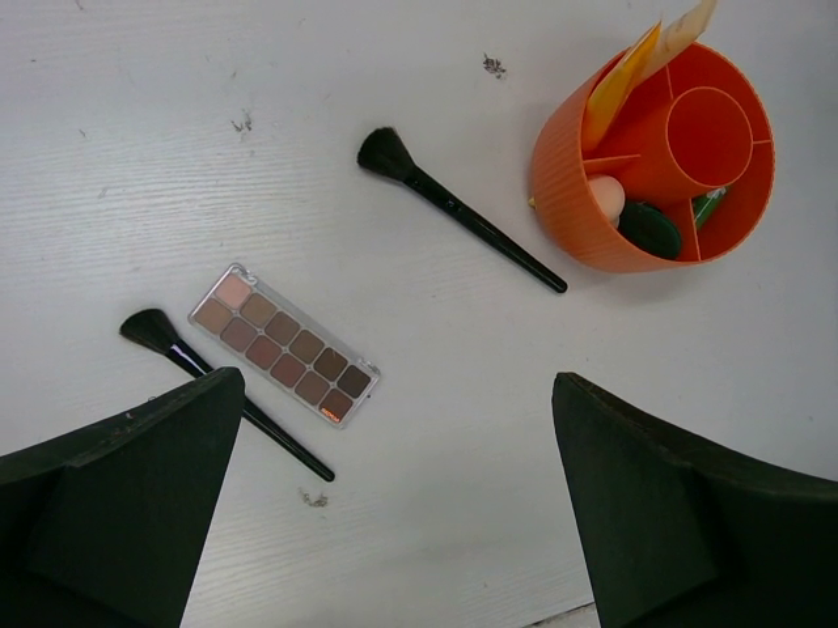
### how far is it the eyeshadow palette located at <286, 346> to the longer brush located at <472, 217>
The distance of the eyeshadow palette from the longer brush located at <472, 217> is about 16 cm.

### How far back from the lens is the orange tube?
The distance between the lens and the orange tube is 29 cm.

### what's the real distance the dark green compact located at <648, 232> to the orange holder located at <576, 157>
Measured in 3D, the distance from the dark green compact to the orange holder is 7 cm.

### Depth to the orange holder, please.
The distance from the camera to the orange holder is 31 cm.

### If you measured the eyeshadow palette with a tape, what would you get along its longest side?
From one end to the other, the eyeshadow palette is roughly 13 cm.

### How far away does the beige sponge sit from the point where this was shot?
The camera sees the beige sponge at a depth of 33 cm.

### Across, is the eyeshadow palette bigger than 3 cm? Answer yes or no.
Yes

